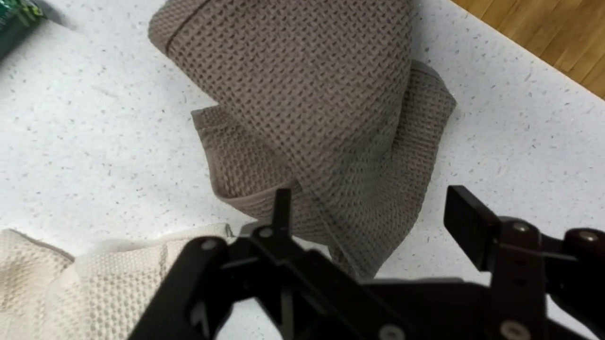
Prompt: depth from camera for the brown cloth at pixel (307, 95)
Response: 7.0 in

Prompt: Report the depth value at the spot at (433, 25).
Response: 9.0 in

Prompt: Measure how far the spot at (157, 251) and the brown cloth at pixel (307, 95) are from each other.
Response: 7.1 in

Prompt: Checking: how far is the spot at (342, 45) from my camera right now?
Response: 7.2 in

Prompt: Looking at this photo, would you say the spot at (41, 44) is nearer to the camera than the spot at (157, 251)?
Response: yes

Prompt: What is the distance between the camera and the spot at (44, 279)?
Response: 11.0 in

